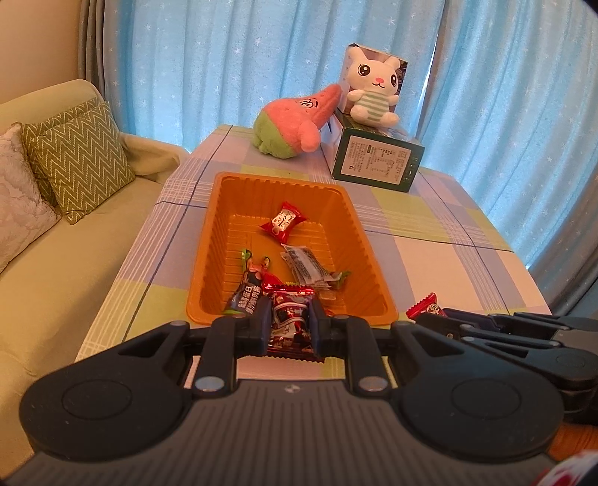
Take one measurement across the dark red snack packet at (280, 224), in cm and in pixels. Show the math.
True size ≈ 5.7 cm
Endpoints: (272, 235), (296, 207)
Size in the image = √((296 − 272)² + (235 − 207)²) = 37 px
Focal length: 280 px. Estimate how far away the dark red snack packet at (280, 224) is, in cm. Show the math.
Depth = focal length × true size ÷ size in the image = 280 × 5.7 ÷ 37 = 43.1 cm
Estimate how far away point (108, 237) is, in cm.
79.7
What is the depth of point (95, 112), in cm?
82.6
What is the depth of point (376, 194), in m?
0.611
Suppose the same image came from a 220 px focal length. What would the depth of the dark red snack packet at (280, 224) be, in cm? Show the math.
Depth = focal length × true size ÷ size in the image = 220 × 5.7 ÷ 37 = 33.9 cm
